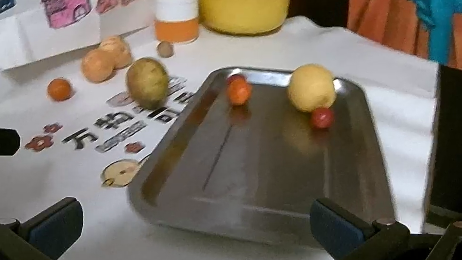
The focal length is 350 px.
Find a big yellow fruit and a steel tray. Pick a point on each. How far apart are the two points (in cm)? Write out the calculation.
Big yellow fruit: pixel (311, 90), depth ≈ 37.1 cm
Steel tray: pixel (243, 173), depth ≈ 30.7 cm
Gap across the image ≈ 11.5 cm
Depth gap = 37.1 - 30.7 = 6.4 cm
Distance = √(gap across the image² + depth gap²) = √(11.5² + 6.4²) = 13.2 cm
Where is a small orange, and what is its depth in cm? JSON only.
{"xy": [60, 87], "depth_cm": 43.0}
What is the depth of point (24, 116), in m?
0.401
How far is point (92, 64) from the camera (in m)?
0.472
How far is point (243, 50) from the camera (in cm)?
59.1
